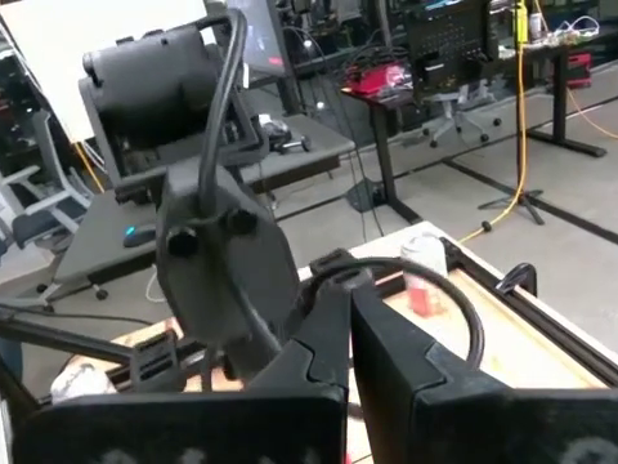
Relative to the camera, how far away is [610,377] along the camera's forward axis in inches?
18.61

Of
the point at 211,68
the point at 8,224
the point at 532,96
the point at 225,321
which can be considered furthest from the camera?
the point at 532,96

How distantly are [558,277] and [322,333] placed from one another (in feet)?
6.974

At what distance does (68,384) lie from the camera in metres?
0.533

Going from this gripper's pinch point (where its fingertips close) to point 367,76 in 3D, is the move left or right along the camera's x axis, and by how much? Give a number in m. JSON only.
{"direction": "right", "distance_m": 0.351}

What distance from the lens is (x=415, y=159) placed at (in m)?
3.472

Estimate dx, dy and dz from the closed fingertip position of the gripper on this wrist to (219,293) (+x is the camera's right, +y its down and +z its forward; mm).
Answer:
(-53, 9, 77)

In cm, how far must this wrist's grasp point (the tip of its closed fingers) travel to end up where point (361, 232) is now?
254.1

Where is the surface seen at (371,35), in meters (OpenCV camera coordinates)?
(0.522, -1.641, 3.461)

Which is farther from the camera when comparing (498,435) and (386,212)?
(386,212)

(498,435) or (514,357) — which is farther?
(514,357)

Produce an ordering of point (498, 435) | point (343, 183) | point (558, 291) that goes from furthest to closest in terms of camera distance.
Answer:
point (343, 183)
point (558, 291)
point (498, 435)

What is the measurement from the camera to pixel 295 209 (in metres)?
3.172

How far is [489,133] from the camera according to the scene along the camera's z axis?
11.534 feet

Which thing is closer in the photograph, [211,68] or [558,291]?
[211,68]

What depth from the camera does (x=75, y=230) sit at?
247.7 centimetres

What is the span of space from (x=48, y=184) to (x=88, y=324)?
42.84 inches

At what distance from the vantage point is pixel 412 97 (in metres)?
2.255

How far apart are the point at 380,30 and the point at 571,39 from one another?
1446 mm

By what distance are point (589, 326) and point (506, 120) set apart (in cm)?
250.6

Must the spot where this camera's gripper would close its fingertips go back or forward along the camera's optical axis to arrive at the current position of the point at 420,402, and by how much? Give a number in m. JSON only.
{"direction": "back", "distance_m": 0.052}

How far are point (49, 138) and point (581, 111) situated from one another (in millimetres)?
4087

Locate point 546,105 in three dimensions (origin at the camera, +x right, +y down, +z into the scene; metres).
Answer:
(2.171, -1.159, 3.736)

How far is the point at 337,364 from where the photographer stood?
0.214 feet

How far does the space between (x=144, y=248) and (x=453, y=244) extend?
702 mm

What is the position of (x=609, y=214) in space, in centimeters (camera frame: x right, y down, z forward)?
(161.1, -9.3, 217.9)

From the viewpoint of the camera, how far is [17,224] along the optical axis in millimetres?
2606
